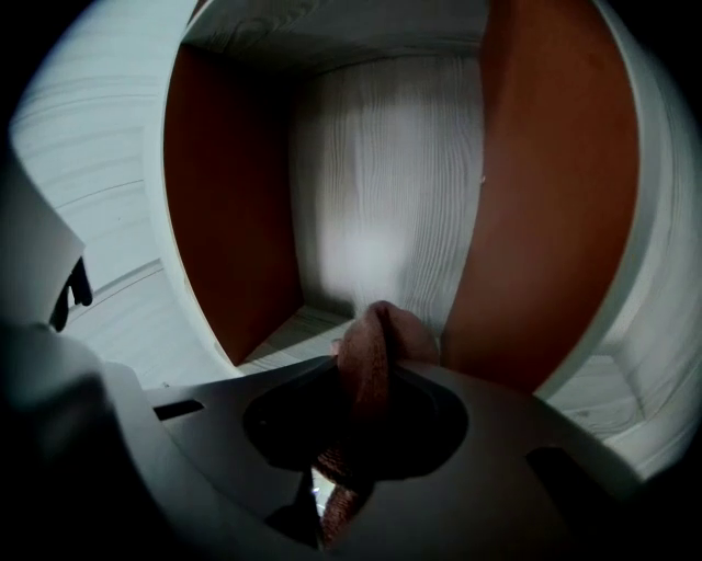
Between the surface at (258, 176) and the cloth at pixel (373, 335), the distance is 178 millimeters.
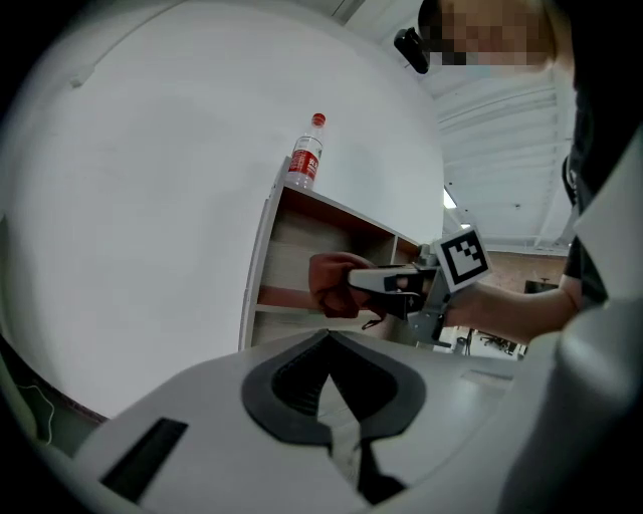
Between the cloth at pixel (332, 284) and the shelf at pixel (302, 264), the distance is 185 millimeters.
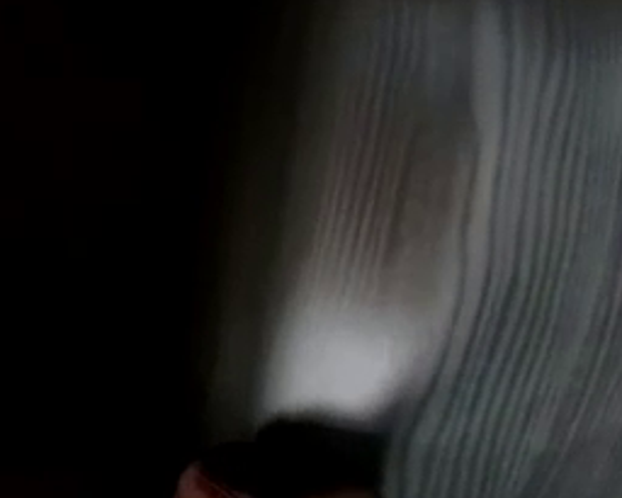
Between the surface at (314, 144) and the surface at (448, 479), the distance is 102 millimeters.
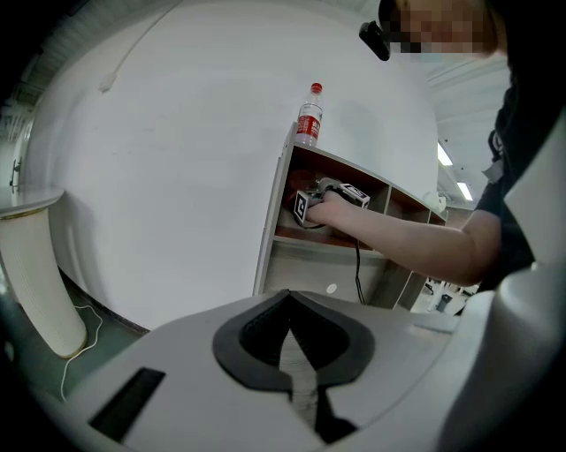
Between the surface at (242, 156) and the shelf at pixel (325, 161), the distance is 243 millimeters.
